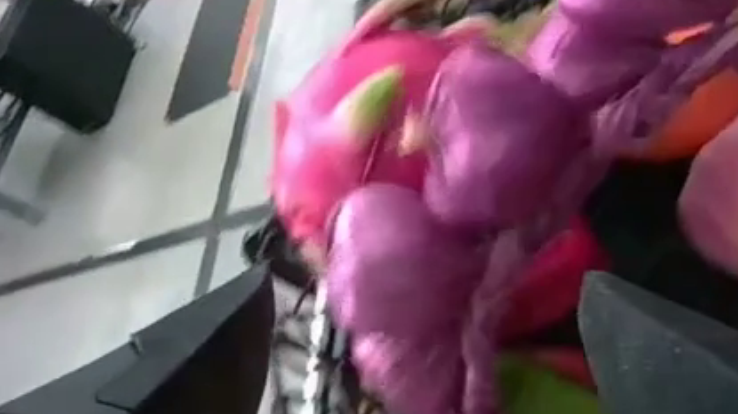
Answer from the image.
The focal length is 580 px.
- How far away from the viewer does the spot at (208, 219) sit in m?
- 2.104 m
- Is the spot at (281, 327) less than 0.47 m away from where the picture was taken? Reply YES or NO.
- YES
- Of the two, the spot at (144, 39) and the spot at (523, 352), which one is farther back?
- the spot at (144, 39)
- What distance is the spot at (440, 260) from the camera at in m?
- 0.175 m
